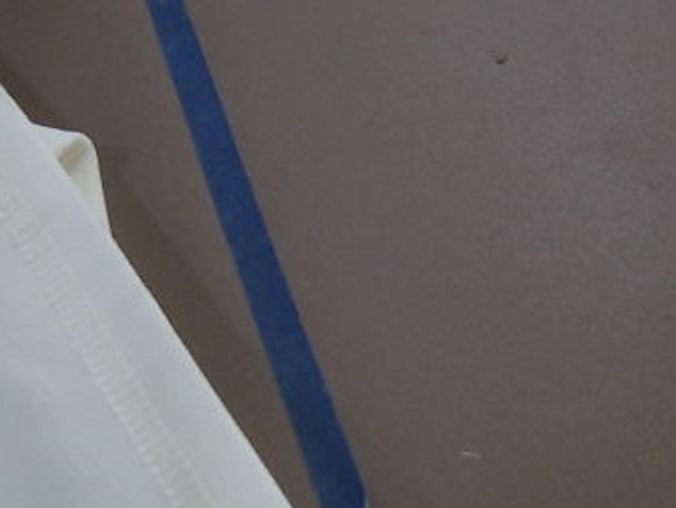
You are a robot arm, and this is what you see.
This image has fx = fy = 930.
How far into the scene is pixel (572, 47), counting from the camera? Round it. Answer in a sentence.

In camera coordinates, pixel (572, 47) has a depth of 0.23 m.

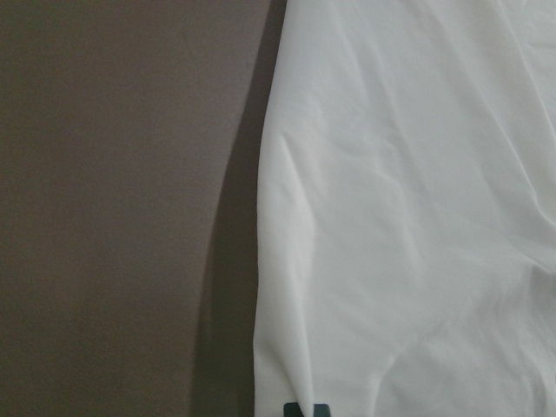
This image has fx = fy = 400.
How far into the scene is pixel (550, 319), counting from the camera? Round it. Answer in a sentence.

In camera coordinates, pixel (550, 319) has a depth of 0.28 m.

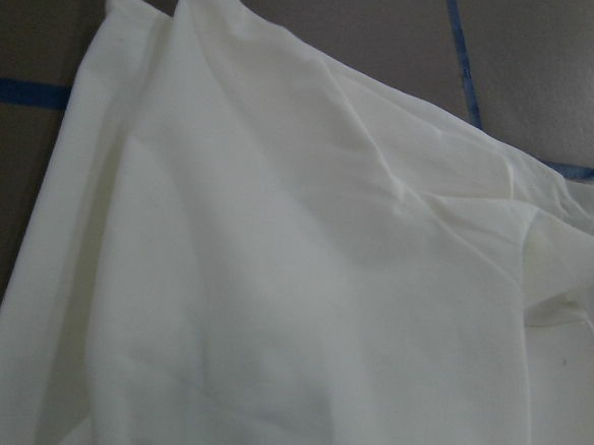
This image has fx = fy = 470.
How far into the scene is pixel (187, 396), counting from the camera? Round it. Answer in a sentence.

In camera coordinates, pixel (187, 396) has a depth of 0.18 m.

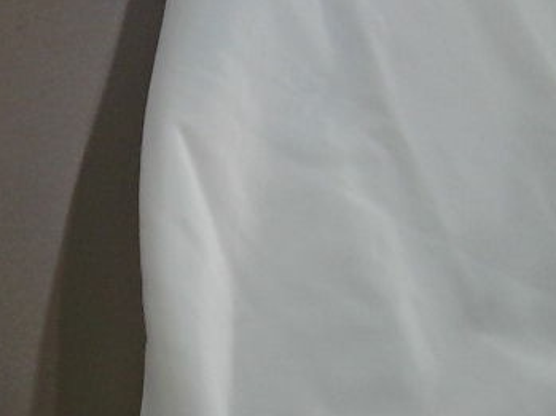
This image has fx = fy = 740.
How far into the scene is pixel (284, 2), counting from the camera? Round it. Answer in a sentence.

In camera coordinates, pixel (284, 2) has a depth of 0.24 m.

